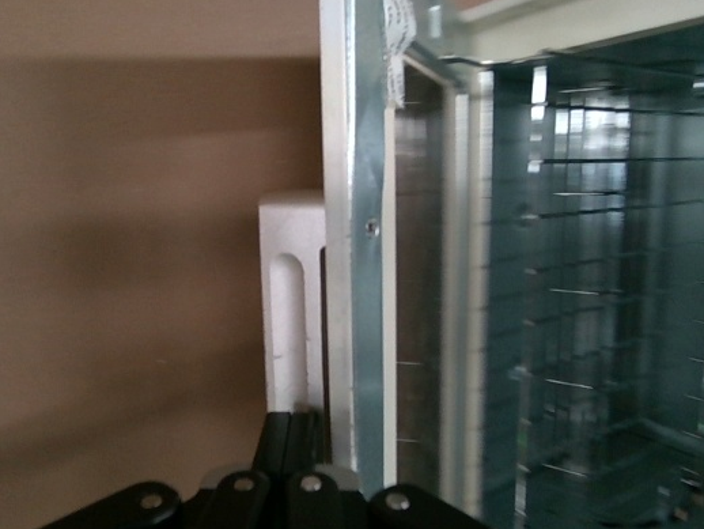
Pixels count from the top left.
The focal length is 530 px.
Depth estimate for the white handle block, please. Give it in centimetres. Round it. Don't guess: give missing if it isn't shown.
16 centimetres
